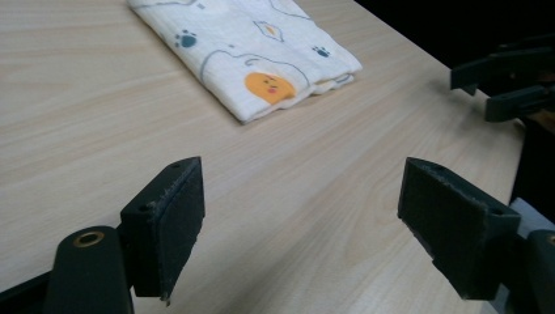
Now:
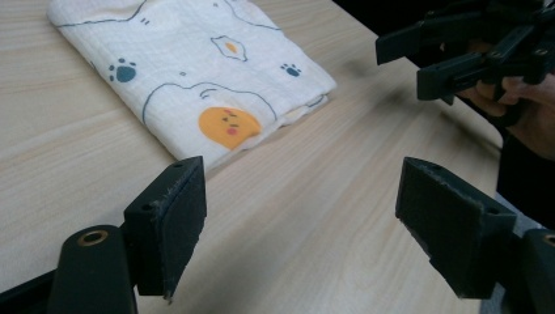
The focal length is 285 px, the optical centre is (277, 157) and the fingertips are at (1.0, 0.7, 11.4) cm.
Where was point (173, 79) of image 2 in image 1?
[224, 48]
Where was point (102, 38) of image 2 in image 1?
[170, 15]
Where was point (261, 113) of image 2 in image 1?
[295, 80]
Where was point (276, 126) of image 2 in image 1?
[309, 92]
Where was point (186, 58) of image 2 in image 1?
[234, 35]
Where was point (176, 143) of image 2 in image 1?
[227, 93]
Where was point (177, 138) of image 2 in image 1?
[228, 89]
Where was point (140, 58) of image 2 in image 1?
[199, 31]
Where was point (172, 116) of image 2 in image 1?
[224, 74]
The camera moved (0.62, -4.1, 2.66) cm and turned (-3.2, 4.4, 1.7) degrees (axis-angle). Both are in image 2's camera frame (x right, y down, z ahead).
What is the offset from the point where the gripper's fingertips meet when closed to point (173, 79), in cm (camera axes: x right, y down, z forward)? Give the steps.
In image 1: (224, 48)
Lens distortion: small
Corrected for the turn = (224, 48) rotated by (3.2, -4.4, -1.7) degrees = (196, 29)
Disparity in y = 29 - 79 = -50 px
Pixels from centre = 29 - 157 = -128 px
Depth = (focal length * move down - pixels from centre * move ahead) / disparity = (285 * (-4.1) - (-128) * 2.66) / (-50) = (-1168.5 - (-340.48)) / (-50) = -828.02 / (-50) = 16.6 cm
Right of the camera = (x - centre x) * depth / focal length = (173 - 277) * 16.6 / 285 = -6.1 cm
Down from the camera = (y - centre y) * depth / focal length = (79 - 157) * 16.6 / 285 = -4.5 cm
From the fingertips = (right, down, depth) - fingertips = (-6.1, -4.5, 16.6) - (1.0, 0.7, 11.4) = (-7.1, -5.2, 5.2) cm
Between the fingers? no
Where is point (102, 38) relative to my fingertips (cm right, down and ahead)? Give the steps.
In image 1: (170, 15)
Lens distortion: small
Corrected for the turn = (170, 15) rotated by (3.2, -4.4, -1.7) degrees = (136, -7)
Disparity in y = -7 - 38 = -45 px
Pixels from centre = -7 - 157 = -164 px
Depth = (focal length * move down - pixels from centre * move ahead) / disparity = (285 * (-4.1) - (-164) * 2.66) / (-45) = (-1168.5 - (-436.24)) / (-45) = -732.26 / (-45) = 16.3 cm
Right of the camera = (x - centre x) * depth / focal length = (102 - 277) * 16.3 / 285 = -10.0 cm
Down from the camera = (y - centre y) * depth / focal length = (38 - 157) * 16.3 / 285 = -6.8 cm
From the fingertips = (right, down, depth) - fingertips = (-10.0, -6.8, 16.3) - (1.0, 0.7, 11.4) = (-11.0, -7.5, 4.9) cm
Between the fingers? no
